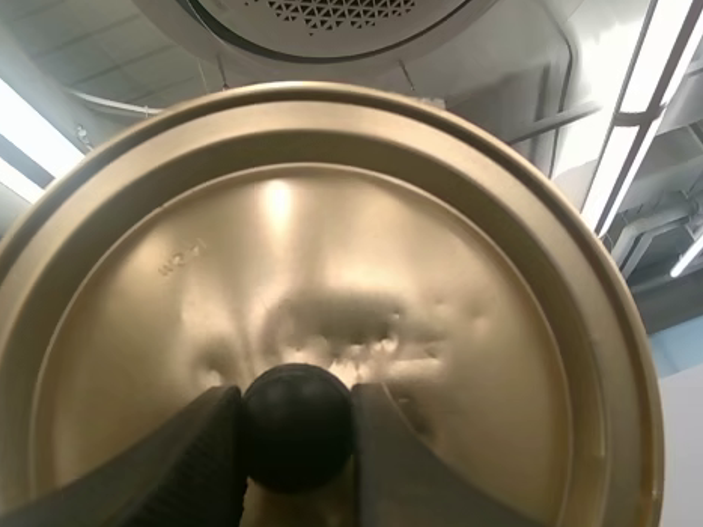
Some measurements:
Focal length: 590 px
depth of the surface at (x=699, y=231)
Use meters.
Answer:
Approximately 2.94m.
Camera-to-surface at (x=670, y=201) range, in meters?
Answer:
Approximately 2.90m.
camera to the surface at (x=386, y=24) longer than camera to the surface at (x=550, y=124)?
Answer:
No.
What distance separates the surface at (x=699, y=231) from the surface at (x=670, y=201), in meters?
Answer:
Approximately 0.23m.
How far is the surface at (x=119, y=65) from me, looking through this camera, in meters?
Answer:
Approximately 1.78m.
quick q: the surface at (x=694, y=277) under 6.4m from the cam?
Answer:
Yes.
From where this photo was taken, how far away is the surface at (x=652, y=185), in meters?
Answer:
Approximately 2.71m.
